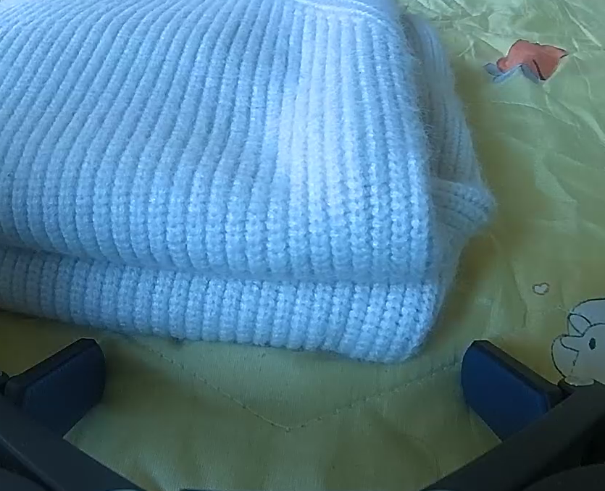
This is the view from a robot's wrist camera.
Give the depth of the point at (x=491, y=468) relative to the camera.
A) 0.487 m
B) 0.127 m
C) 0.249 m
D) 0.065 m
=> D) 0.065 m
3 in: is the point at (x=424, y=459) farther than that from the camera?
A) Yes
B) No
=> A) Yes
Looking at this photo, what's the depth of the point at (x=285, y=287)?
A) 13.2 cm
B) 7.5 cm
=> A) 13.2 cm
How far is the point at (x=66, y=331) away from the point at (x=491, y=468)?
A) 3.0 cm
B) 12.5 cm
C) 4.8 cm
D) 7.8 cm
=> B) 12.5 cm
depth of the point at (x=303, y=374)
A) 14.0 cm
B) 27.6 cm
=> A) 14.0 cm
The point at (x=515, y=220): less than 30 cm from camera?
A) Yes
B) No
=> A) Yes
